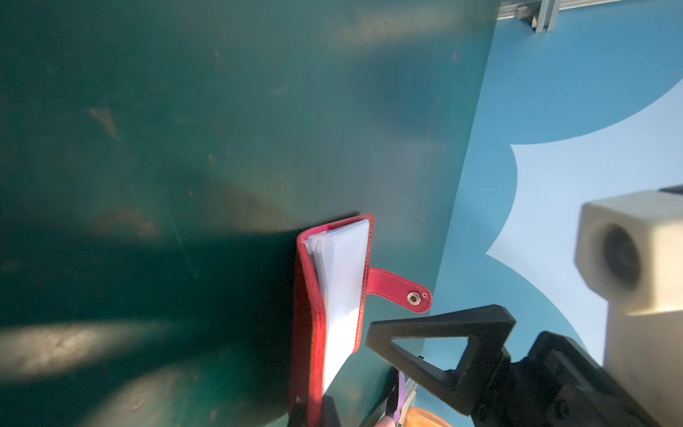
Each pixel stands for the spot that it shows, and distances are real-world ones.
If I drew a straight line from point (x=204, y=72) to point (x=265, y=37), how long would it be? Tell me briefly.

Around 2.8 cm.

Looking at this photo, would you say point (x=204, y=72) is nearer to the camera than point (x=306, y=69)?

Yep

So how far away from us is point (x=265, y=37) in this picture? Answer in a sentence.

Point (x=265, y=37) sits about 9.8 cm away.

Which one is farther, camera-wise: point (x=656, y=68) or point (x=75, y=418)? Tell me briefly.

Probably point (x=656, y=68).

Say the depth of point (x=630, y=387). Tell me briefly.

Close to 12.0 cm.

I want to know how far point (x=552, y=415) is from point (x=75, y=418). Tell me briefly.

About 18.0 cm, straight-line.

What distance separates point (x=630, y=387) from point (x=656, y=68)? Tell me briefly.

Somewhere around 63.7 cm.

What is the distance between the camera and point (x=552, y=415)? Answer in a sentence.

Its depth is about 13.6 cm.

